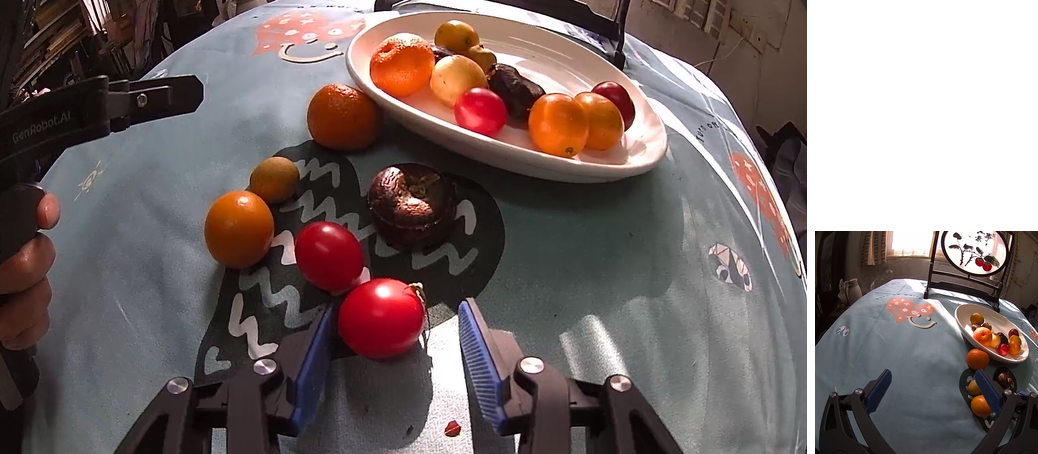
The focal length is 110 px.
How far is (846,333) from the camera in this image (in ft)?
0.676

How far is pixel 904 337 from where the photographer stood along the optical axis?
0.743 feet

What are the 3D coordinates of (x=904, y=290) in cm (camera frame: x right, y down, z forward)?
(-10.2, -23.8, 43.3)

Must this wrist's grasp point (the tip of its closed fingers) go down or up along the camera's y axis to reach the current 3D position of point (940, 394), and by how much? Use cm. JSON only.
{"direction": "down", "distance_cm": 5.3}

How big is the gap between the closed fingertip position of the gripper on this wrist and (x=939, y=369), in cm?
5.8

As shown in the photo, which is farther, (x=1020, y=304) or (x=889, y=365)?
(x=1020, y=304)

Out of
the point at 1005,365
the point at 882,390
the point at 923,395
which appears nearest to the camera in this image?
the point at 882,390

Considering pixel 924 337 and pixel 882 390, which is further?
pixel 924 337

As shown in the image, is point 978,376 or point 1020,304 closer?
point 978,376

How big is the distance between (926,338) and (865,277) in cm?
126.2

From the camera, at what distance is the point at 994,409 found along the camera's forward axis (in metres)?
0.060

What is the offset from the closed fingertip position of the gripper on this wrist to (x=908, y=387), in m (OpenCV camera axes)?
(-0.037, 0.040, 0.024)

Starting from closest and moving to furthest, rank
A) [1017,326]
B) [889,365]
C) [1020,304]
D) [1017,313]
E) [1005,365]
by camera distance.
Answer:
1. [889,365]
2. [1005,365]
3. [1017,326]
4. [1017,313]
5. [1020,304]

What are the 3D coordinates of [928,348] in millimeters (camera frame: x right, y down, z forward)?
(3, 11, 215)

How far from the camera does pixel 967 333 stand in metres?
0.203

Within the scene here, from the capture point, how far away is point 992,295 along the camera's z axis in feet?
1.431

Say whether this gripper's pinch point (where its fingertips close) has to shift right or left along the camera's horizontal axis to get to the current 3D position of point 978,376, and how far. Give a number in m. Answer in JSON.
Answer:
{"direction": "right", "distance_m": 0.049}

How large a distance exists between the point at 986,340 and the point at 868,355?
238 millimetres

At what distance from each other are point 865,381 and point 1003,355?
286mm

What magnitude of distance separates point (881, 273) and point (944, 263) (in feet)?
2.199

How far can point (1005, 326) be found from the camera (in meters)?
0.308

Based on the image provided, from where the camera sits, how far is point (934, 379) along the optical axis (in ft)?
0.559

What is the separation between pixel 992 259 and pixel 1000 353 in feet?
1.324

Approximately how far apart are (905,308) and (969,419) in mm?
317

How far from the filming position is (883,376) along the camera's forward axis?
9.6cm

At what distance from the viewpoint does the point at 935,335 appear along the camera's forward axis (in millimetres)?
246

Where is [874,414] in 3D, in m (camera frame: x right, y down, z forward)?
(-0.080, 0.107, 0.116)
